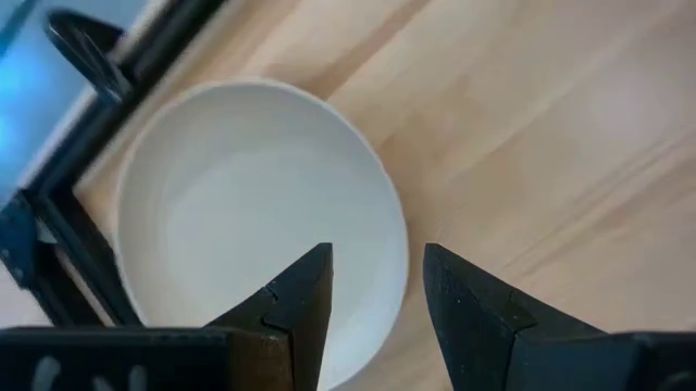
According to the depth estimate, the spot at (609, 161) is 18.5 cm from the camera.
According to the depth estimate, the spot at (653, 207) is 18.2 cm from the camera.
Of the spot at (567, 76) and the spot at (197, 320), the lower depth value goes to the spot at (567, 76).
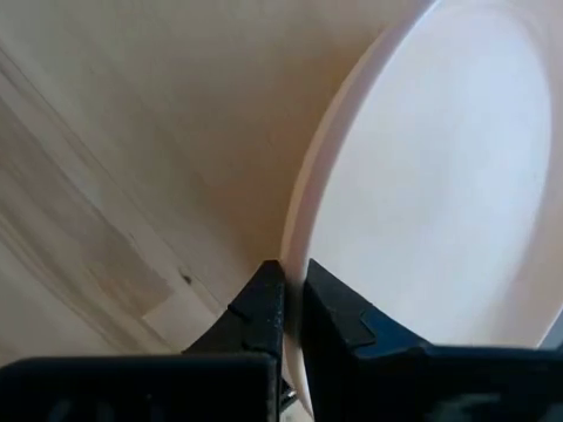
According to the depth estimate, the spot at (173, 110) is 26.3 cm from the camera.
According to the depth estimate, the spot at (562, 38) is 15.4 cm from the camera.
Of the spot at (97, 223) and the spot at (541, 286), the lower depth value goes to the spot at (541, 286).
